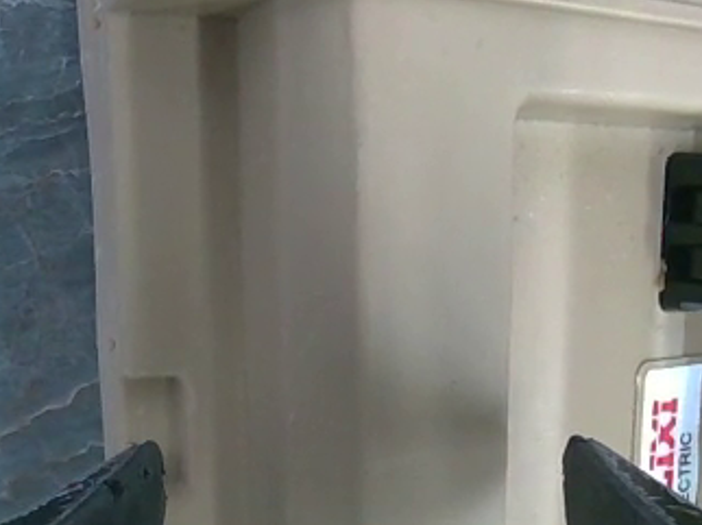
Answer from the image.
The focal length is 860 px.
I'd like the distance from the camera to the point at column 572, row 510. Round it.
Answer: Around 5 in.
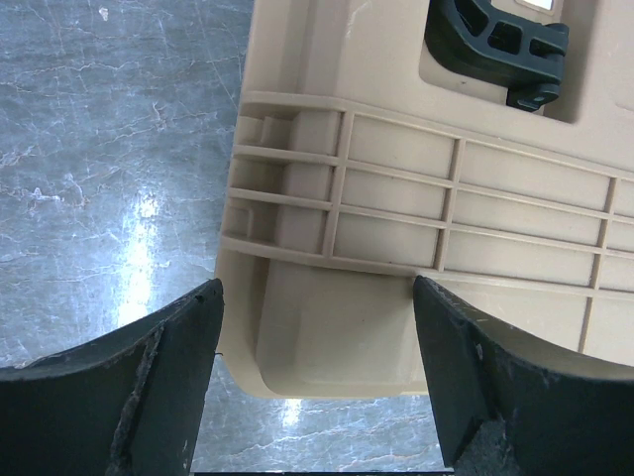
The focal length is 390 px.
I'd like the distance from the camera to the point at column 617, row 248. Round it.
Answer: Around 7 in.
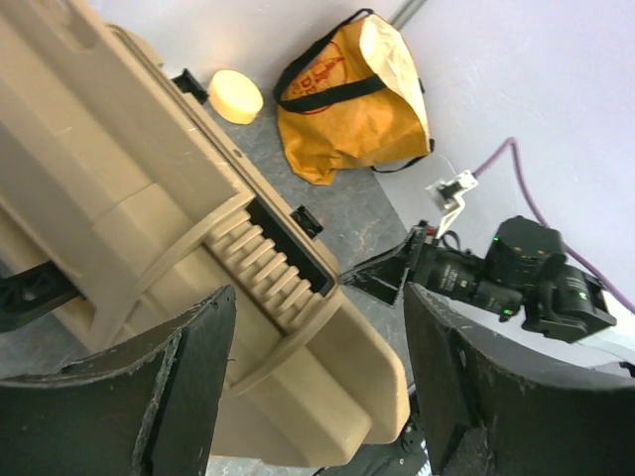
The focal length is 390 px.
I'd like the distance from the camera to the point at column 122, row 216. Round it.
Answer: Around 6 in.
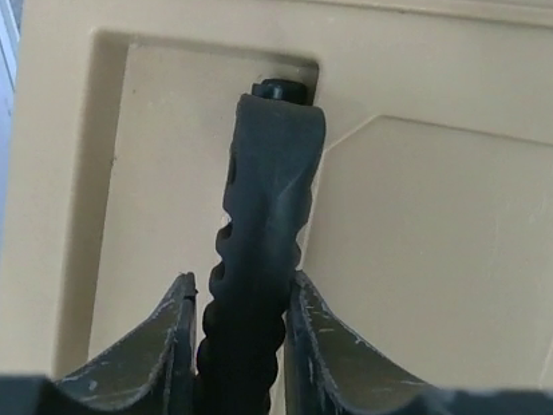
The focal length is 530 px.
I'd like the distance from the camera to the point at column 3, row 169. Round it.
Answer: Around 19 in.
